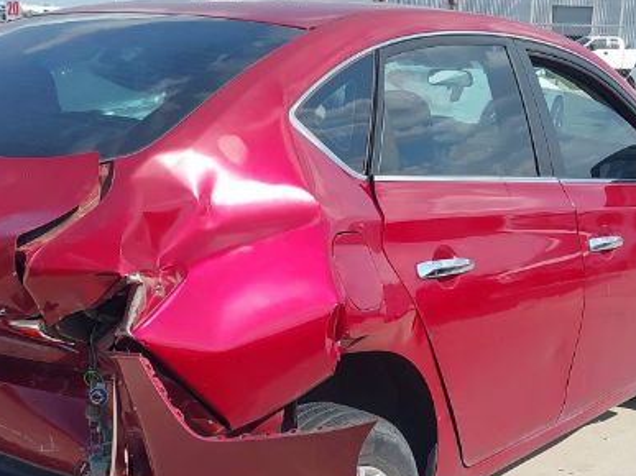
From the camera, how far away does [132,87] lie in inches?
119

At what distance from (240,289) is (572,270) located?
64.0 inches

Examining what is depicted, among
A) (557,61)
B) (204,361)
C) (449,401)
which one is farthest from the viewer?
(557,61)

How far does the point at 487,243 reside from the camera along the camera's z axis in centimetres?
335

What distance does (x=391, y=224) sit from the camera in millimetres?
2992

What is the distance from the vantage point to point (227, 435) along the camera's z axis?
2.50 metres

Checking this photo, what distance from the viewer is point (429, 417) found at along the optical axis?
322 cm

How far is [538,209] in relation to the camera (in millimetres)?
3625

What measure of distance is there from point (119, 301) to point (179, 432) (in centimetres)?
30

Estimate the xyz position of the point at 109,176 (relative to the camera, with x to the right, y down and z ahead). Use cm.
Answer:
(-45, -13, 249)

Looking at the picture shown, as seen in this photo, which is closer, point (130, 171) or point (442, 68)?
point (130, 171)

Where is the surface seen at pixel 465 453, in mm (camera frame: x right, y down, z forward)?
(444, 649, 3422)

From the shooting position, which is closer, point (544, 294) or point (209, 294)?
point (209, 294)

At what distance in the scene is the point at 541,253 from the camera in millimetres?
3601

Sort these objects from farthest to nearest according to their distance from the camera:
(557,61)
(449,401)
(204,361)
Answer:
(557,61), (449,401), (204,361)

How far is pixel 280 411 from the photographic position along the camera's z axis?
2.62 meters

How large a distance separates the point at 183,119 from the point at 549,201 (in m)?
1.45

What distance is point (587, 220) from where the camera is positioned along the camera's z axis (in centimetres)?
389

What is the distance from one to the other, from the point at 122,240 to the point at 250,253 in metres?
0.32

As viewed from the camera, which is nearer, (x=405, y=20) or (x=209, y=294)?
(x=209, y=294)

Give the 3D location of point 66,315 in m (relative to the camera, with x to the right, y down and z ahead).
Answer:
(-0.52, 0.16, 2.35)

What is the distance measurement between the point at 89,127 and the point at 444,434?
4.36 feet

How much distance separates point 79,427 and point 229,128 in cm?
77
